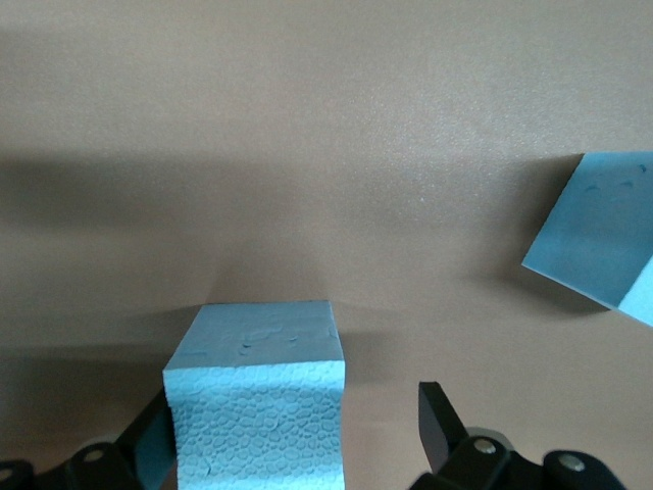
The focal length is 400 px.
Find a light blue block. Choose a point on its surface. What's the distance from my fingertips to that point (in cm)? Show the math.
Where the fingertips would meet: pixel (302, 390), depth ≈ 16.4 cm
Light blue block: pixel (255, 373), depth ≈ 12.8 cm
Ahead = object depth - fingertip depth = 12.8 - 16.4 = -3.6 cm
Right of the fingertips ≈ -1.3 cm
Down from the fingertips ≈ -1.9 cm
Total distance = sqrt(ahead^2 + right^2 + down^2) = sqrt((-3.6)^2 + (-1.3)^2 + (-1.9)^2) = 4.3 cm
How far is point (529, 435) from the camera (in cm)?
21.3
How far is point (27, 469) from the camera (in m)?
0.098
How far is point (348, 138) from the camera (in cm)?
17.4
